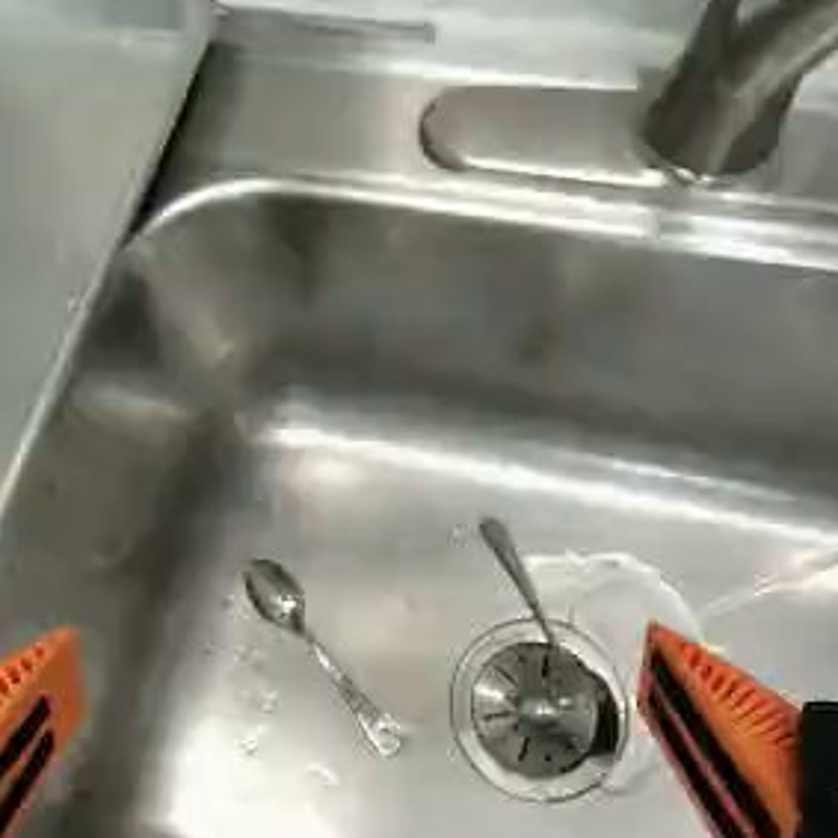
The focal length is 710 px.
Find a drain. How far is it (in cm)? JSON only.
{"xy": [543, 721], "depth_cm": 46.0}
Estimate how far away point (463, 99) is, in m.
0.35
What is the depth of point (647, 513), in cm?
48.0
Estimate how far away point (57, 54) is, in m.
0.38
